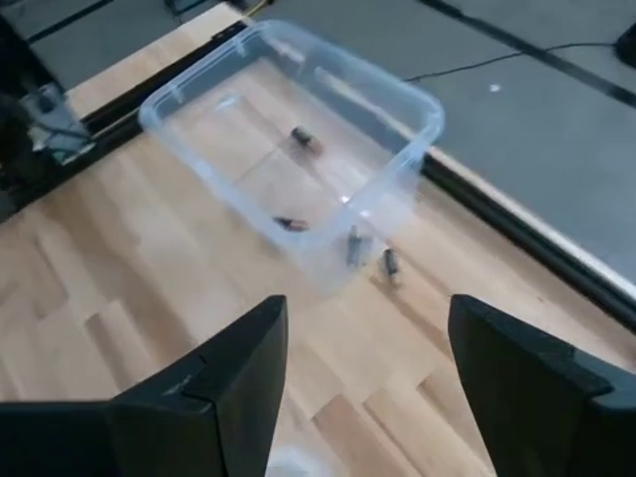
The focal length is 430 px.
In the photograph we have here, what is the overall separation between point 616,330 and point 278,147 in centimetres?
43.8

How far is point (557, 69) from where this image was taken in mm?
1783

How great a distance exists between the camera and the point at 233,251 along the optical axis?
50.8 centimetres

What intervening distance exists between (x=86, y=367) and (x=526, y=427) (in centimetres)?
49.2

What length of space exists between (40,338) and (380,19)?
7.070ft

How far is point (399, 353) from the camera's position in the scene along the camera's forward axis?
0.417m

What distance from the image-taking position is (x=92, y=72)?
2.216 metres

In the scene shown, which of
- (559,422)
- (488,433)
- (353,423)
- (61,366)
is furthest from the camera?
(61,366)

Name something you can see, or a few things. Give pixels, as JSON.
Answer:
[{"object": "clear bin", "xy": [412, 109]}]

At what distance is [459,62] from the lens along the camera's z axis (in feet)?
6.202

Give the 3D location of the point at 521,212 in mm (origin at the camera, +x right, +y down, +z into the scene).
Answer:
(223, -28, 462)

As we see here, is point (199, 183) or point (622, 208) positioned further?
point (622, 208)

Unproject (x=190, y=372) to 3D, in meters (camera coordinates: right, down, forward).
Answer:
(-0.020, 0.021, 0.067)

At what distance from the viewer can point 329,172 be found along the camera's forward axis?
0.546 meters

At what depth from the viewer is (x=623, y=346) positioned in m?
0.384

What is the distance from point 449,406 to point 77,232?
489 mm

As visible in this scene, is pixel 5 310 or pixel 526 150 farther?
pixel 526 150

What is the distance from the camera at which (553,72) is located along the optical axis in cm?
177.7
